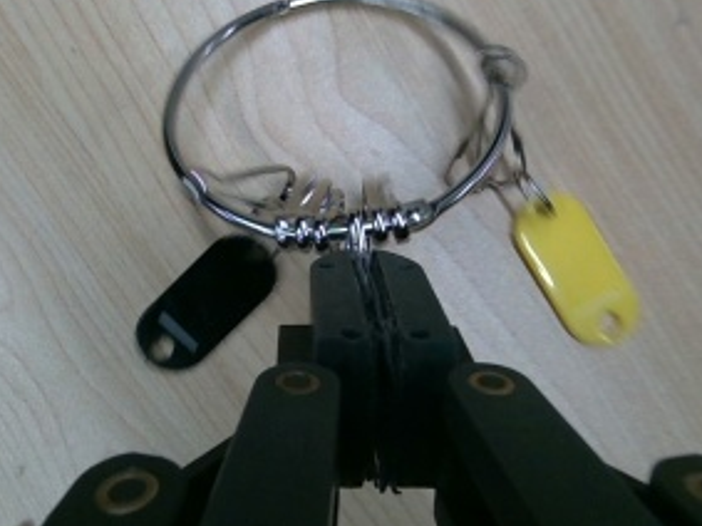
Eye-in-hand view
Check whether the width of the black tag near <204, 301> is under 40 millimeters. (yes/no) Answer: Yes.
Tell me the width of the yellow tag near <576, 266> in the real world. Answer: Around 24 millimeters.
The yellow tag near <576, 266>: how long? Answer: Around 47 millimeters.
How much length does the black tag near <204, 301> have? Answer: Around 47 millimeters.
